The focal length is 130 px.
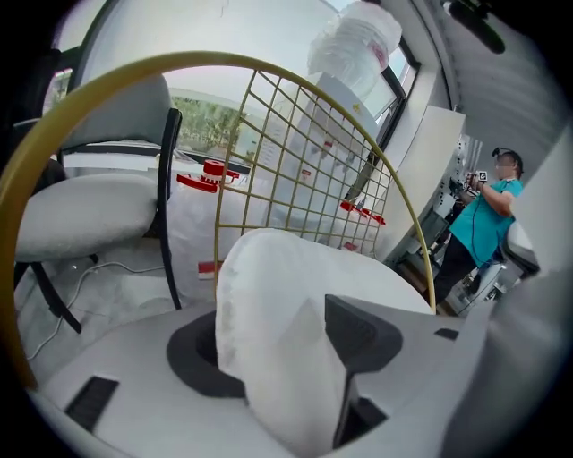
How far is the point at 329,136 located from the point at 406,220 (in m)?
1.105

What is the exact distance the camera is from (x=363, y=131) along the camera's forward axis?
22.7 cm

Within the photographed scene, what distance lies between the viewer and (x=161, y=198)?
201 mm

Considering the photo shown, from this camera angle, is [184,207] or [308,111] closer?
[308,111]

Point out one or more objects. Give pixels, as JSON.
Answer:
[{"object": "gold wire chair", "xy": [198, 60]}]

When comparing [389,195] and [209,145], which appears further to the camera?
[389,195]

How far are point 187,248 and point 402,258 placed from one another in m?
2.224

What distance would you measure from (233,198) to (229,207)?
0.096 feet

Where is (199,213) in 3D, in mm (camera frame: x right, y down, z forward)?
(-202, -38, 284)

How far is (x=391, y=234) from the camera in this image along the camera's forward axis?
1005mm

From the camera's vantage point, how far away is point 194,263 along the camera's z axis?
12.75 inches

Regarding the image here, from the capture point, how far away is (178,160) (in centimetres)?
54.7

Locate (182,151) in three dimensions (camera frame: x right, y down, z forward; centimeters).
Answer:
(-58.5, -44.2, 59.0)

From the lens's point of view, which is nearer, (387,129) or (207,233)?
(207,233)

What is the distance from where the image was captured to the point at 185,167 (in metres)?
0.518

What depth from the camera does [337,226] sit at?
76.4cm

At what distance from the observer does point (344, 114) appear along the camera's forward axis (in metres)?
0.197

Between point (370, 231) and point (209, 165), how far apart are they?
110.1cm
